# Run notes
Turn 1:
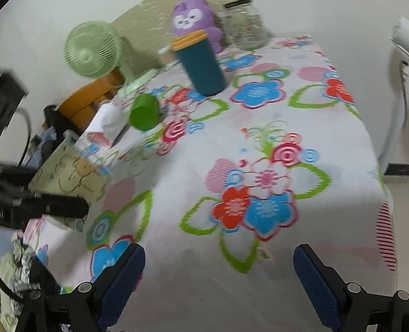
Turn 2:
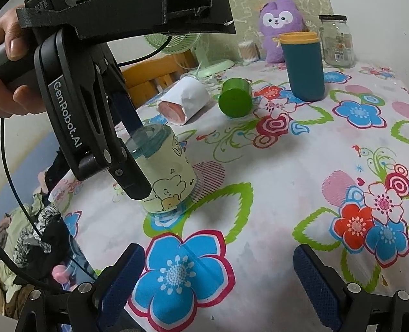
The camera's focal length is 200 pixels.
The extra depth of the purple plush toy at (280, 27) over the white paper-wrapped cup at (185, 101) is 109 millimeters.
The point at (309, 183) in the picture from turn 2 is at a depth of 154 millimeters.
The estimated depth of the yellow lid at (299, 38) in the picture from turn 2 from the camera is 207 millimeters.
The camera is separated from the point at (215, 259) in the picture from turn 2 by 134 millimeters.
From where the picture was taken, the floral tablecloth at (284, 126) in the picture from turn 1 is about 194 millimeters away.
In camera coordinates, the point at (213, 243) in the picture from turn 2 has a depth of 145 millimeters.
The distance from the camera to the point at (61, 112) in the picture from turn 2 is 74 millimeters.
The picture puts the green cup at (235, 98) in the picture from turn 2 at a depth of 272 millimeters.
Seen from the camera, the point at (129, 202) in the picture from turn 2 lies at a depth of 227 millimeters.
